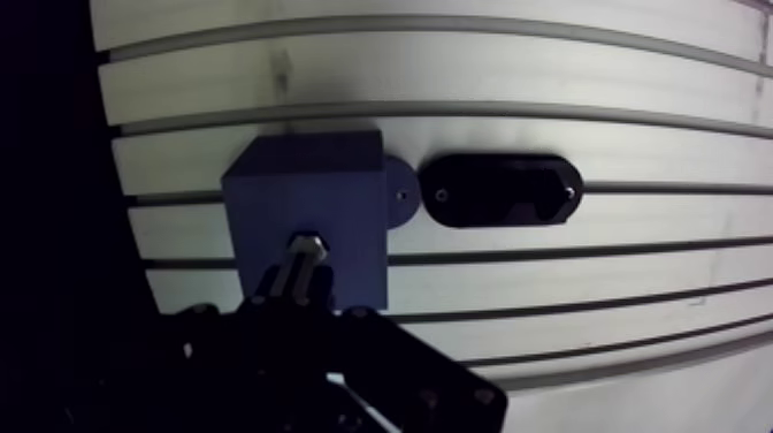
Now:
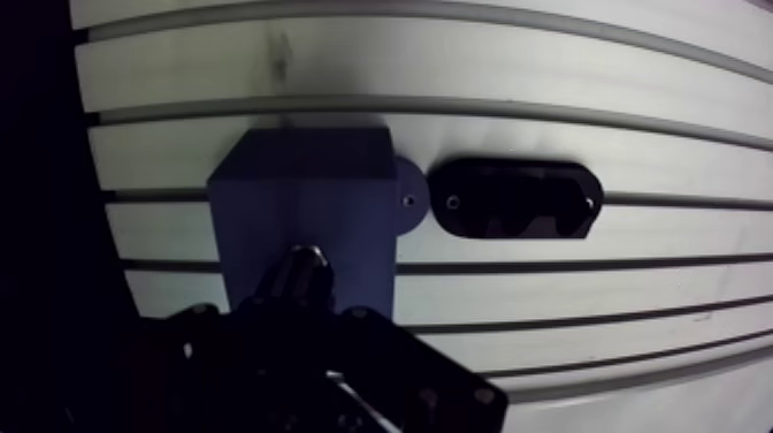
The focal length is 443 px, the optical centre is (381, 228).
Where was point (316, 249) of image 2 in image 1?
[317, 239]
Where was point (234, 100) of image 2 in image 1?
[242, 111]
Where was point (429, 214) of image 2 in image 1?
[421, 208]
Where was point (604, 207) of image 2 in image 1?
[585, 196]
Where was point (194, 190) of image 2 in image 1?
[211, 192]
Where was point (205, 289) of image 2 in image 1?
[221, 285]
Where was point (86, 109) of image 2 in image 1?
[110, 123]
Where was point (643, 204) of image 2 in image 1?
[626, 192]
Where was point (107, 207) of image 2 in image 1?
[129, 212]
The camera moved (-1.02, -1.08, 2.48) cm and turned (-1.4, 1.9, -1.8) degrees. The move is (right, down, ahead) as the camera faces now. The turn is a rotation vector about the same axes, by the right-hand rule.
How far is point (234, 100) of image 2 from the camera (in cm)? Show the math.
Same point in image 1: (242, 111)
Lens distortion: too large to triangulate
Depth by eye ≈ 22.0 cm
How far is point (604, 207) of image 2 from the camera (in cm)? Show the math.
Same point in image 1: (585, 196)
Lens distortion: too large to triangulate
Depth by eye ≈ 25.2 cm
